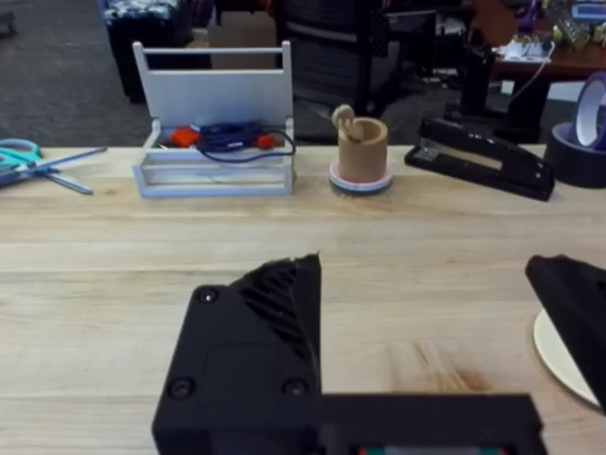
**Question:** Which is nearest the camera out of the point at (x=587, y=436) and the point at (x=551, y=199)?
**Answer:** The closer one is the point at (x=587, y=436).

**Question:** What's the depth of the point at (x=111, y=20) in this frame? Use m.
**Answer:** 2.84 m, roughly.

**Question:** If I'm looking through this camera, how far away is the point at (x=248, y=195)? Use m.
**Answer:** 0.56 m.

**Question:** Please report the distance between the lens and the point at (x=128, y=144). Use m.
**Answer:** It's about 2.67 m away.

**Question:** Distance between the point at (x=160, y=239) and the point at (x=173, y=315) please
Use m.
**Answer:** Somewhere around 0.12 m.

**Question:** Checking: how far is the point at (x=173, y=315) from my camera right now? Use m.
**Answer:** 0.40 m, roughly.

